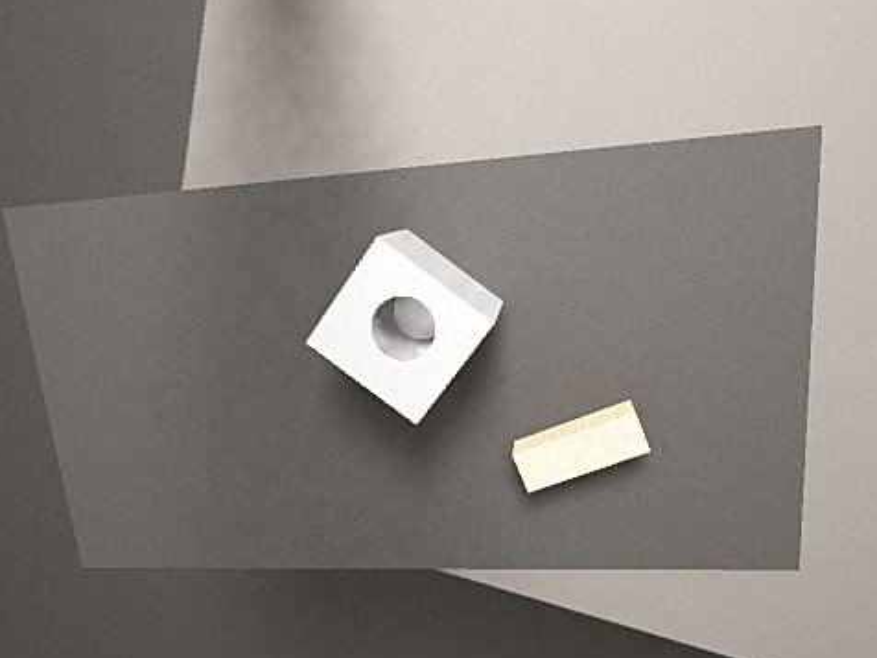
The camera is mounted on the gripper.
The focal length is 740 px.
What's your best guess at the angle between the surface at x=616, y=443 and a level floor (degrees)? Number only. 0
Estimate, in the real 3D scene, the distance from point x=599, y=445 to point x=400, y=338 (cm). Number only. 12.1
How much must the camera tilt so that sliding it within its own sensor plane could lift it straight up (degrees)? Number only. 77
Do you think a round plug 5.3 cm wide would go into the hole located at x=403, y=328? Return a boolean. False
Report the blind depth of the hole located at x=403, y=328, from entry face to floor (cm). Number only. 5.5
